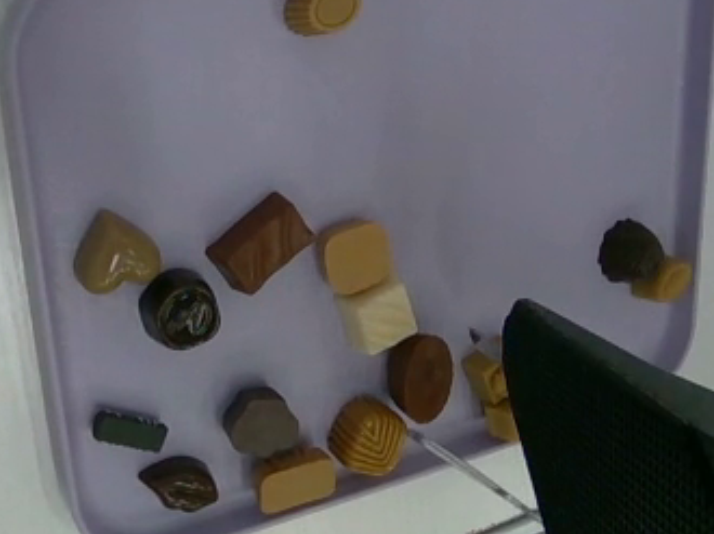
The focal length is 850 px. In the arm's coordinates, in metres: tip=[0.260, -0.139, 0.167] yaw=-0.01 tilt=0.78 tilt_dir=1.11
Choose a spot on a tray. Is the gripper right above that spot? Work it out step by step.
Tray: at (511, 102)
Spot straight below the gripper: (68, 190)
Gap right in the image ≈ 0.182 m
Gap up in the image ≈ 0.026 m
Image right, in the arm's axes = (cos(yaw), sin(yaw)) = (cos(-0.01), sin(-0.01)) = (1.000, -0.010)
Image up, in the arm's axes = (-sin(yaw), cos(yaw)) = (0.010, 1.000)
Move = gap right * image right + gap up * image up = 0.182 * (1.000, -0.010) + 0.026 * (0.010, 1.000) = (0.182, 0.024) m
Target = tip + move = (0.260, -0.139) + (0.182, 0.024) = (0.442, -0.115) m
Distance to move = sqrt(0.182^2 + 0.024^2) = 0.184 m
Lined up (within 0.02 m)? 0.184 >= 0.02, so no
